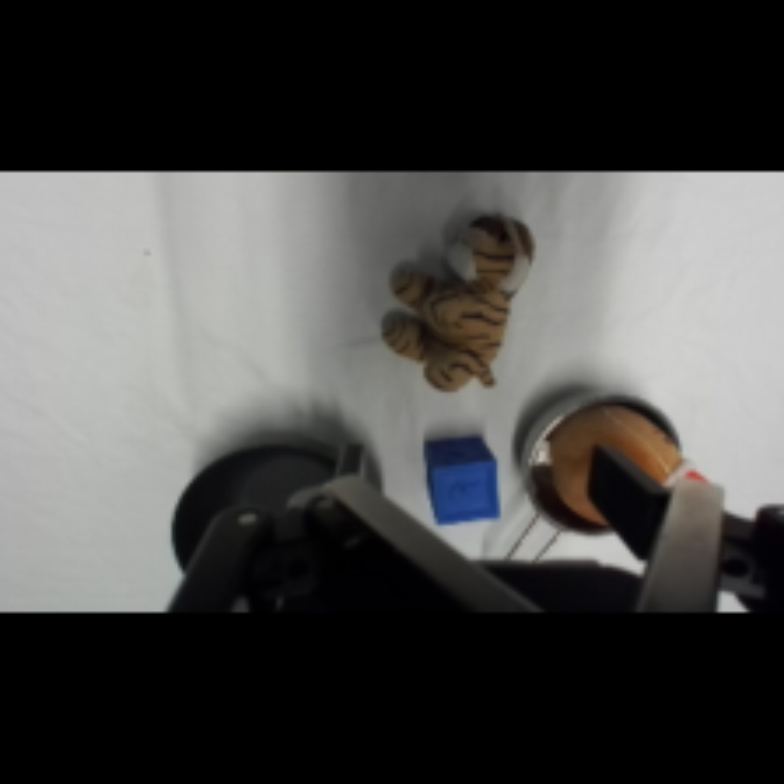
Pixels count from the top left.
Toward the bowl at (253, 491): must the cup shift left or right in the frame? Left
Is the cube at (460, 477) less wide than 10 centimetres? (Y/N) Y
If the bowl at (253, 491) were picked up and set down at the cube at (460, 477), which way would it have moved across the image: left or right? Right
